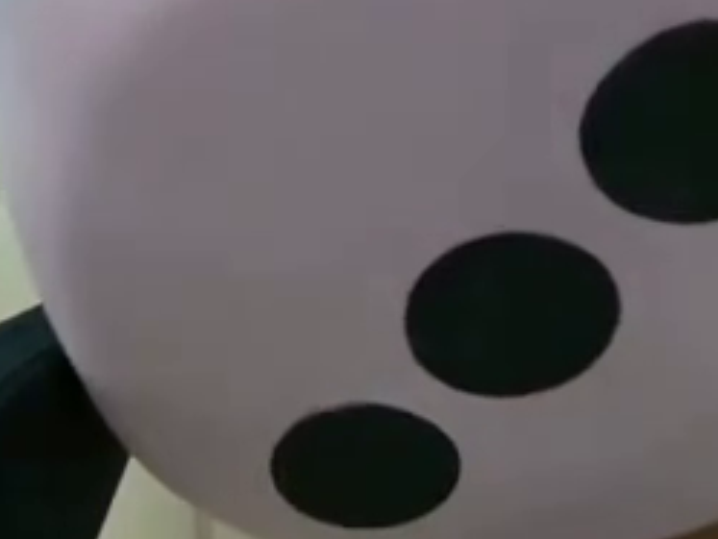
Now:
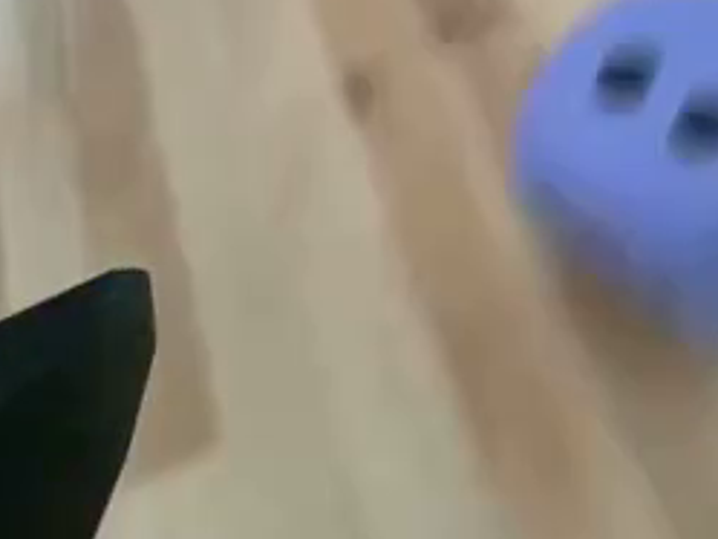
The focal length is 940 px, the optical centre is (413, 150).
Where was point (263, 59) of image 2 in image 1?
out of view
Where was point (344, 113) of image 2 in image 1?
out of view
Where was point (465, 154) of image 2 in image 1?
out of view
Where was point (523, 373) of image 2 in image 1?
hidden
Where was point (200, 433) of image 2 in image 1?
out of view
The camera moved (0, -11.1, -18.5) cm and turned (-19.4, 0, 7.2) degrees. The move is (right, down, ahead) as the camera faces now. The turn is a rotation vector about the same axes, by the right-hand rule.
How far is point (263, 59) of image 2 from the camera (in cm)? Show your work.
Match in image 1: out of view, so can't triangulate
Depth by eye ≈ 42.8 cm
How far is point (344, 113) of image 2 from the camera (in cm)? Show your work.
Match in image 1: out of view, so can't triangulate
Depth by eye ≈ 39.6 cm
